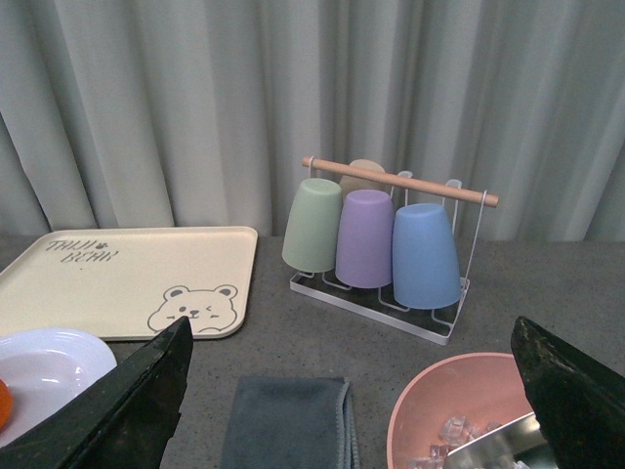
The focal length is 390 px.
Tell me the end-effector-frame translation to the pink bowl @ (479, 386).
1. left 5.4 inches, then down 8.3 inches, then forward 6.0 inches 2. right 5.4 inches, then up 8.3 inches, then forward 6.0 inches 3. right 5.4 inches, then down 8.3 inches, then forward 6.0 inches 4. left 5.4 inches, then up 8.3 inches, then forward 6.0 inches
=> 3.
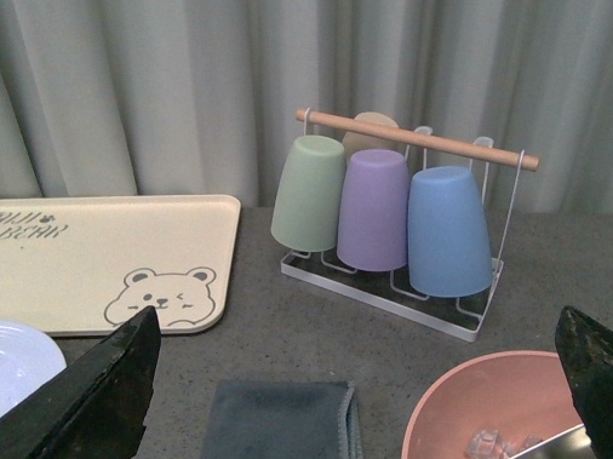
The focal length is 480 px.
Tell me the end-effector-frame translation to the pink bowl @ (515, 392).
1. left 5.4 inches, then up 8.4 inches, then forward 6.1 inches 2. right 5.4 inches, then down 8.4 inches, then forward 6.1 inches 3. right 5.4 inches, then up 8.4 inches, then forward 6.1 inches 4. left 5.4 inches, then down 8.4 inches, then forward 6.1 inches
=> 2.
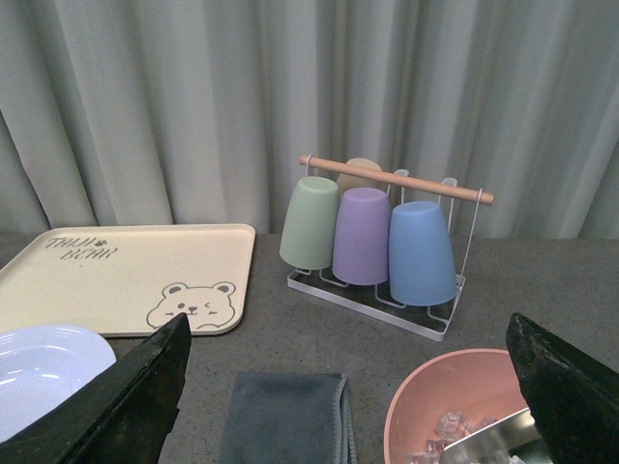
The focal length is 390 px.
Tell me the end-effector-frame translation to the grey cloth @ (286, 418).
1. right 1.2 inches, then up 10.8 inches, then forward 6.4 inches 2. left 1.2 inches, then up 10.8 inches, then forward 6.4 inches 3. right 1.2 inches, then down 10.8 inches, then forward 6.4 inches 4. left 1.2 inches, then down 10.8 inches, then forward 6.4 inches
=> 4.
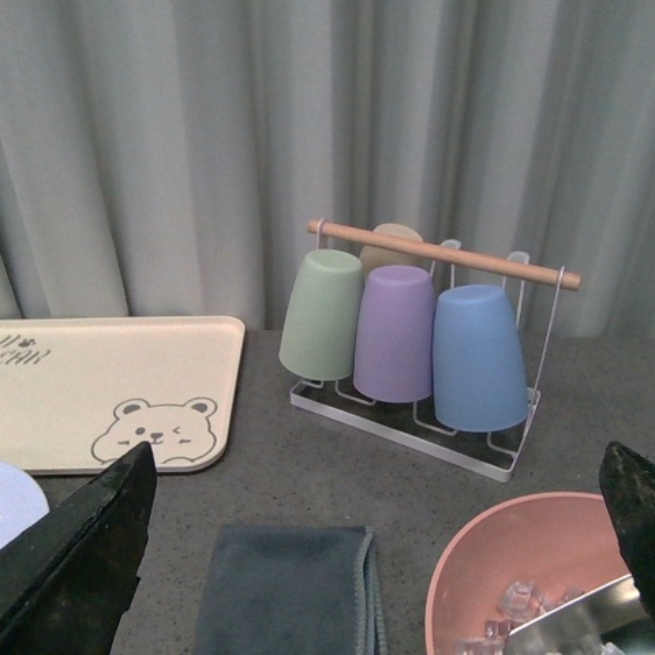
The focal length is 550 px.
Tell me the end-effector-frame translation to the pink bowl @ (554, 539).
1. left 5.4 inches, then up 8.4 inches, then forward 6.1 inches 2. left 5.4 inches, then down 8.4 inches, then forward 6.1 inches 3. right 5.4 inches, then up 8.4 inches, then forward 6.1 inches 4. right 5.4 inches, then down 8.4 inches, then forward 6.1 inches
=> 4.
